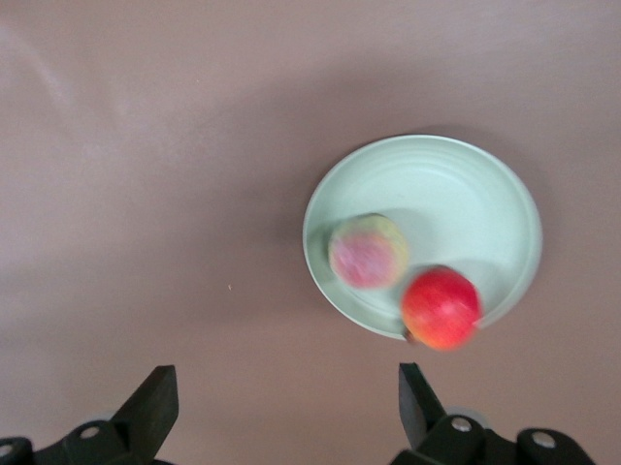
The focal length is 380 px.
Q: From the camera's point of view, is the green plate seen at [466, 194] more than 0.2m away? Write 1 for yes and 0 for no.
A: 1
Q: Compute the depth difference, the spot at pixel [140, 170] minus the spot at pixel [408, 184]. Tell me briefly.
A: About 0.074m.
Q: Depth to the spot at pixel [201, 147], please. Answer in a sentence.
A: It's roughly 0.413m from the lens.
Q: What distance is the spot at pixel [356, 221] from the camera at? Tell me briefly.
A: About 0.381m.
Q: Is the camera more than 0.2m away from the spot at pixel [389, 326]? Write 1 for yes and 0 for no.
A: 1
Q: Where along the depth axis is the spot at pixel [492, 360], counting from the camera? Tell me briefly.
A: Estimated at 0.432m.
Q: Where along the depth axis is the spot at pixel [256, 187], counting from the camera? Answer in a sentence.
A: It's about 0.416m away.
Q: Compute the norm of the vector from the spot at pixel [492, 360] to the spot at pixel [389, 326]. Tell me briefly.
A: About 0.127m, straight-line.
